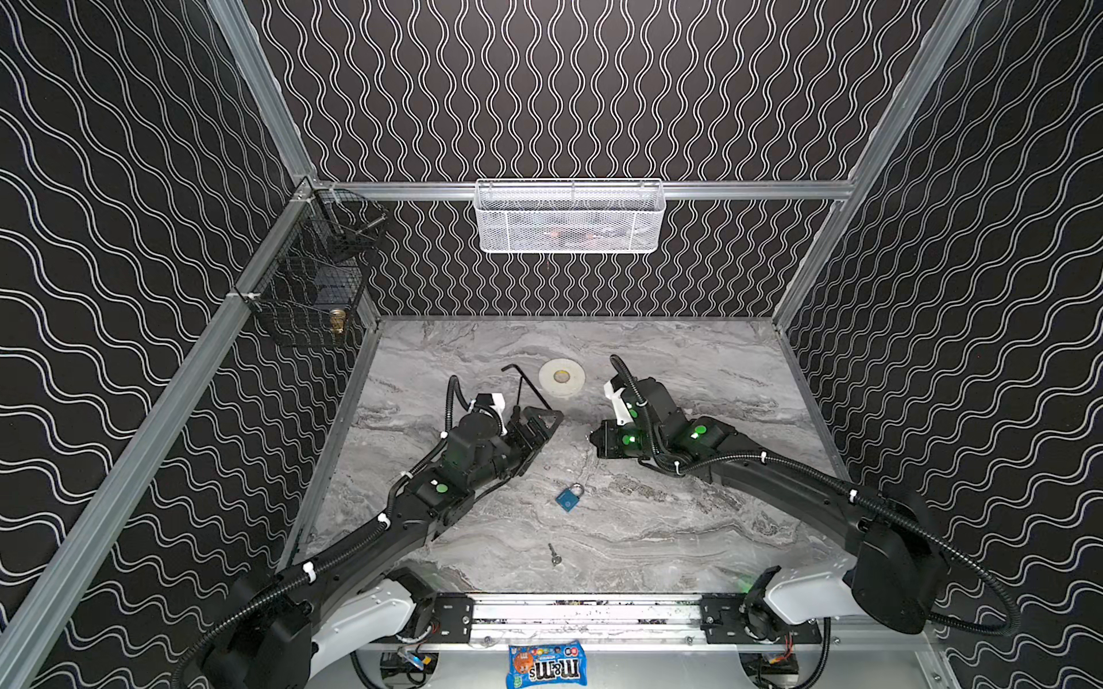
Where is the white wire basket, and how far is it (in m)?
(590, 217), 0.617 m
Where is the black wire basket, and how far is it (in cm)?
(310, 292), 95.2 cm
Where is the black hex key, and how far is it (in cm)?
(513, 366), 111.6 cm
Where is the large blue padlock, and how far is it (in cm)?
(570, 497), 88.3 cm
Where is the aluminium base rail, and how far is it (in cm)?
(499, 620), 76.9 cm
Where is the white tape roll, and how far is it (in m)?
(562, 378), 1.091 m
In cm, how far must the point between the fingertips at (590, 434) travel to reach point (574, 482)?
15.5
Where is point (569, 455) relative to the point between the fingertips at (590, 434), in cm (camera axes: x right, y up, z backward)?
-3.6, -6.9, -13.9
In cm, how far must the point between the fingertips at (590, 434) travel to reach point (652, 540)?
25.0
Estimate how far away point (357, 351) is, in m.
1.20
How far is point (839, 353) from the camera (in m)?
1.01
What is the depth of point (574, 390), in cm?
105.6
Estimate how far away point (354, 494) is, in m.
0.91
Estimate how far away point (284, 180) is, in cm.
87.8
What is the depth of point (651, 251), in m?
0.93
